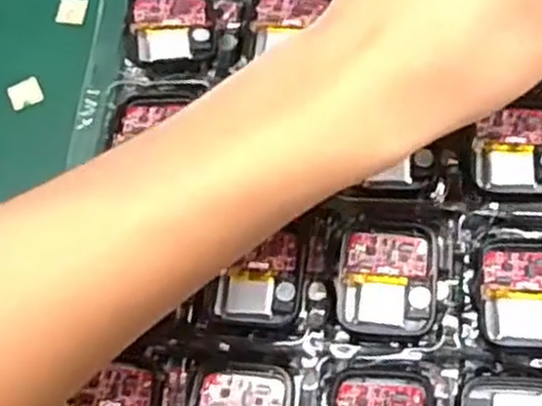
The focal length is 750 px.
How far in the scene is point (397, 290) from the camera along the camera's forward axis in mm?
280

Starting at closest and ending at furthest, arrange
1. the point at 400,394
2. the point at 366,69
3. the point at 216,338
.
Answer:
the point at 366,69, the point at 400,394, the point at 216,338

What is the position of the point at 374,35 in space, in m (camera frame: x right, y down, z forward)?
(0.031, -0.049, 0.215)

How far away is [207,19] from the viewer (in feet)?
1.112

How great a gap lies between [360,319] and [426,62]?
106 millimetres

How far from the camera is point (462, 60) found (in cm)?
21.6

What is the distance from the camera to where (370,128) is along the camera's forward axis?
0.217 metres

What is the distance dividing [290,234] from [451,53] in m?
0.105

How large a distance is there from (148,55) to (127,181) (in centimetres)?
12.4

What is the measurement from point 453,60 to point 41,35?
291 millimetres

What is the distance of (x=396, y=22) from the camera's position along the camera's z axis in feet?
0.706

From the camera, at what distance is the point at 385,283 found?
0.281m

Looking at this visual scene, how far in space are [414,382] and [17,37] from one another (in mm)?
306

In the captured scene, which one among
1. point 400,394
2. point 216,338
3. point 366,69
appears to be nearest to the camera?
point 366,69

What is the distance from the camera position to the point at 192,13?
33.9 cm

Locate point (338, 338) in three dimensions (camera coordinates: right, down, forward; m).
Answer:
(0.026, 0.050, 0.280)

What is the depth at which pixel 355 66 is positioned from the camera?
214 millimetres

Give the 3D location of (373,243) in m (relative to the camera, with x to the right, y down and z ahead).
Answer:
(0.040, 0.015, 0.283)

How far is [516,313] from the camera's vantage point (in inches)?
10.32

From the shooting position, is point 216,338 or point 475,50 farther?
point 216,338

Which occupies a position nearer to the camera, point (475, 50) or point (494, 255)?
point (475, 50)

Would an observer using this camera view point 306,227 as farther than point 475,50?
Yes

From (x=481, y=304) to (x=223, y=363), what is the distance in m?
0.099
